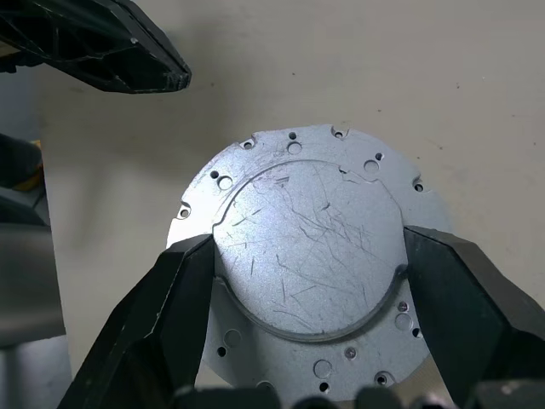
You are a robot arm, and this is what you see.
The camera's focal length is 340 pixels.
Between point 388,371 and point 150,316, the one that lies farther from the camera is point 388,371.
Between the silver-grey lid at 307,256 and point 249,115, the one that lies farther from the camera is point 249,115.
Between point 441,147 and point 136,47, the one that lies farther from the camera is point 441,147.
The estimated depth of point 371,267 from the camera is 9.2 cm.
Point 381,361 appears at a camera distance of 8.7 cm.
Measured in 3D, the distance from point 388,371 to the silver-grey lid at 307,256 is 3.6 cm.
